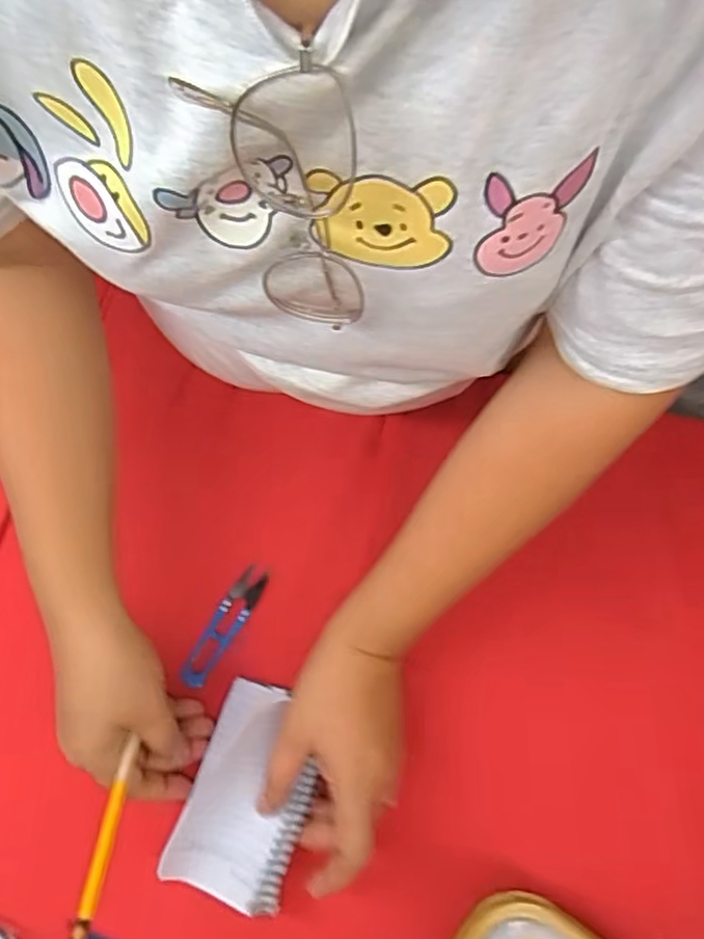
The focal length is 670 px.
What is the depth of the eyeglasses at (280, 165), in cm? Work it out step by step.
Endpoints: (254, 83), (360, 317)
True size: about 10.2 cm
Apparent size = sqrt((360 - 254)^2 + (317 - 83)^2) = 257 px
Depth = focal length * true size / apparent size = 670 * 10.2 / 257 = 26.6 cm
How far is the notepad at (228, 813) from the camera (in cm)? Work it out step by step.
Endpoints: (288, 691), (204, 893)
True size: about 15.2 cm
Apparent size = sqrt((288 - 204)^2 + (893 - 691)^2) = 219 px
Depth = focal length * true size / apparent size = 670 * 15.2 / 219 = 46.5 cm
